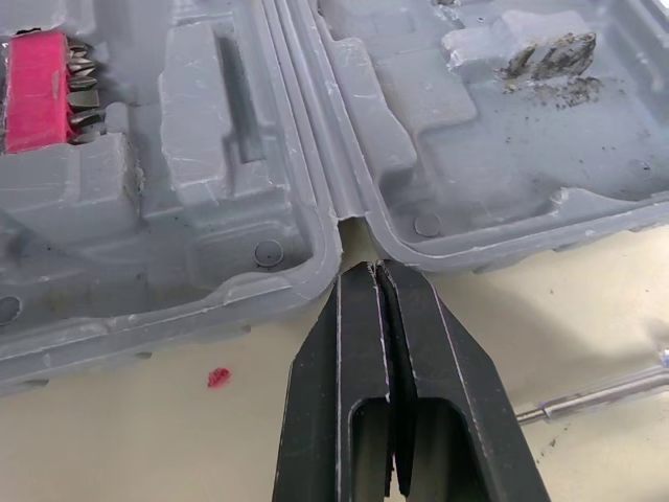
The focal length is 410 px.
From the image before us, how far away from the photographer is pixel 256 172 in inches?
4.19

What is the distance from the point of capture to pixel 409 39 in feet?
0.444

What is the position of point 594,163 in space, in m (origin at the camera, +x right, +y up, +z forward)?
(0.076, 0.025, 0.118)

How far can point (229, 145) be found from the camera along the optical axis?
0.107 meters

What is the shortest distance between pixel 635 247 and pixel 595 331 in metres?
0.029

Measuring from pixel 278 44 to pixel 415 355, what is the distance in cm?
9.7

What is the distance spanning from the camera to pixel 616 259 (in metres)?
0.113

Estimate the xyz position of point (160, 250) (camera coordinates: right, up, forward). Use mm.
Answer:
(-46, 0, 108)

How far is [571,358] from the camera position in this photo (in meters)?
0.104

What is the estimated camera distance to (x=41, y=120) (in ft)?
0.368

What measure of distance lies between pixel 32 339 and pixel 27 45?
9.6 centimetres

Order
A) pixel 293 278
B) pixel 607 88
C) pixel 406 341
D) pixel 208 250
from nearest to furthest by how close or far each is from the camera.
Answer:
pixel 406 341 < pixel 293 278 < pixel 208 250 < pixel 607 88

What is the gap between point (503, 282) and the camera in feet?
0.354

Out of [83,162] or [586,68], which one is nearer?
[83,162]

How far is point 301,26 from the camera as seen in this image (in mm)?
120

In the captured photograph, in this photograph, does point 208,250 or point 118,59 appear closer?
point 208,250

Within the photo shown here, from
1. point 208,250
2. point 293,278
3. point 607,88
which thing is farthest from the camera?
point 607,88

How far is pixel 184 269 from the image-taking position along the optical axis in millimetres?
106

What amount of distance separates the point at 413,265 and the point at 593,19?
11.8cm

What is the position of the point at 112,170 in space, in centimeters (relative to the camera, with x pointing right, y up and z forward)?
(-5.5, 2.0, 10.1)

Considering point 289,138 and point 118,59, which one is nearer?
point 289,138

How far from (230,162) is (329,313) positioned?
0.176 ft
